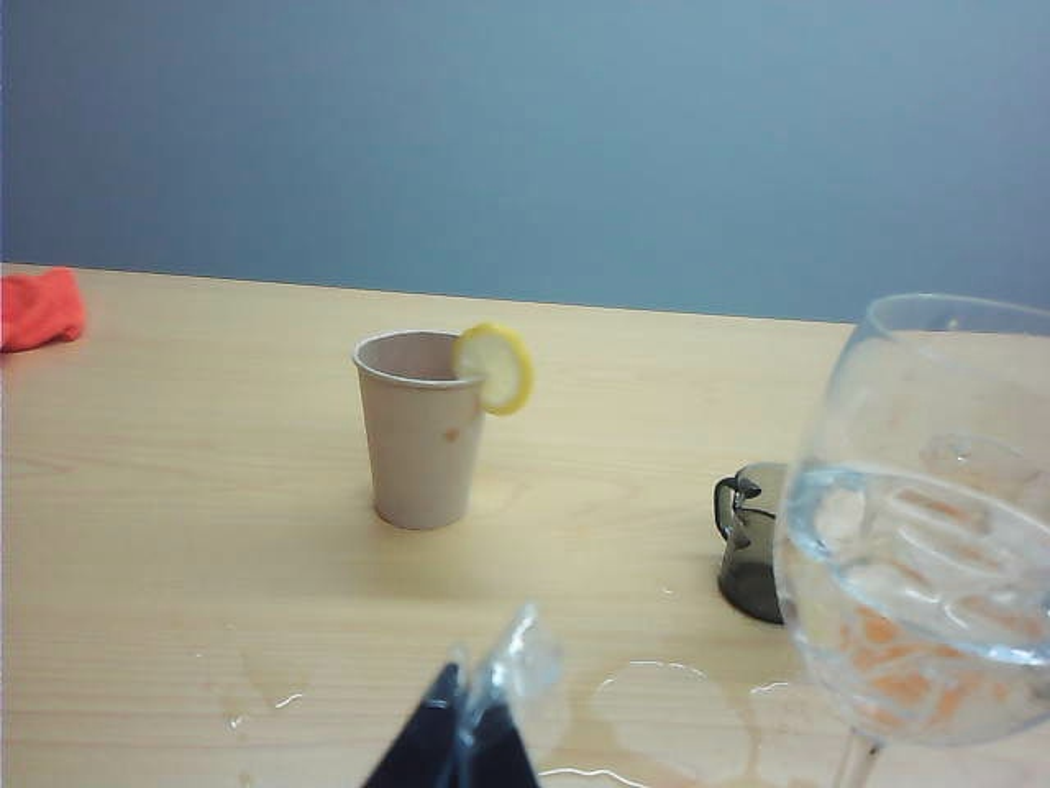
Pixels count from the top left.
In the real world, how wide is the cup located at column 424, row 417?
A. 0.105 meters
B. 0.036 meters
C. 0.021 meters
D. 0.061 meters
D. 0.061 meters
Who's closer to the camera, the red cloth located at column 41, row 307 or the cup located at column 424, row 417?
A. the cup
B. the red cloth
A. the cup
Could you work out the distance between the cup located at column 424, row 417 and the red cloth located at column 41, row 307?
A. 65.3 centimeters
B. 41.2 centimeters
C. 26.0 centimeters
B. 41.2 centimeters
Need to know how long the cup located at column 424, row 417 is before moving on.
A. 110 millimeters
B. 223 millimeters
A. 110 millimeters
